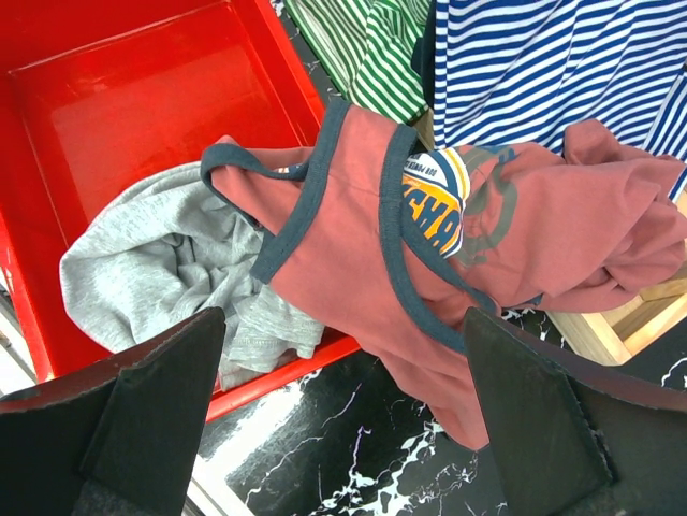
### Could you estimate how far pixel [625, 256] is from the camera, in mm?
336 mm.

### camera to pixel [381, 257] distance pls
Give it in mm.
309 mm.

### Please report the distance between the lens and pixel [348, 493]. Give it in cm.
38.2 cm.

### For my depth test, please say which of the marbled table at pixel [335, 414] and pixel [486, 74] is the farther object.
The marbled table at pixel [335, 414].

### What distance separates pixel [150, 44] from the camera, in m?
0.462 m.

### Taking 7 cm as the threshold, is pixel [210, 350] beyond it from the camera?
Yes.

